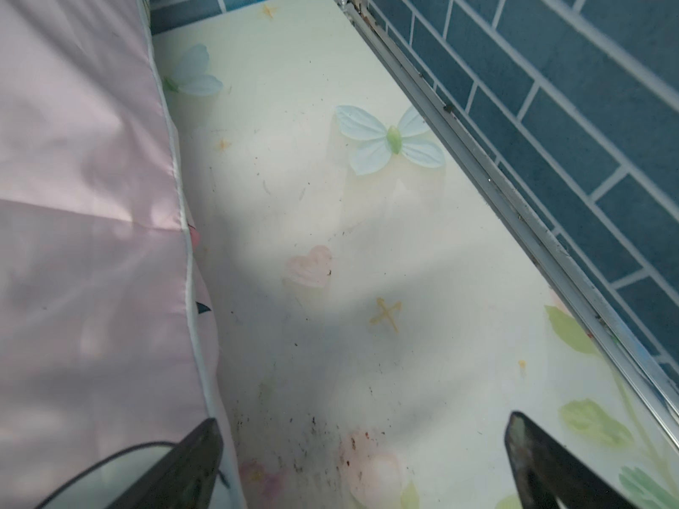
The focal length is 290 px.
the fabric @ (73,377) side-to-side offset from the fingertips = 106 millimetres left.
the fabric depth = 107 millimetres.
